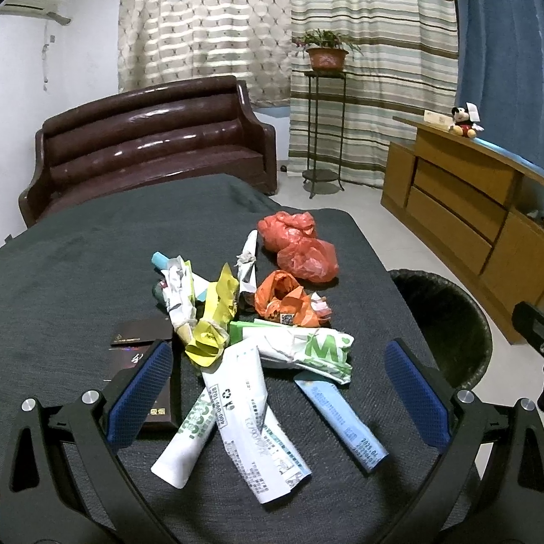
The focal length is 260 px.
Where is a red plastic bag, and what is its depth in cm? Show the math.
Location: (279, 229)
Edge pixels: (262, 237), (313, 218)
Span in pixels = √((313 - 262)² + (237 - 218)²) = 54 px
Actual span ≈ 5.1 cm
Depth = focal length × actual span / span in pixels = 260 × 5.1 / 54 = 24.6 cm
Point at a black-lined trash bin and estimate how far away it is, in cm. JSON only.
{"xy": [451, 322], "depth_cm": 34.4}
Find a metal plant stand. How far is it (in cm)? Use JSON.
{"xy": [314, 174], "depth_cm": 178.3}
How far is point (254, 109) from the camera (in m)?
1.950
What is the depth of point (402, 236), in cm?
141.1
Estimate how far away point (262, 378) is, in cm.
12.9
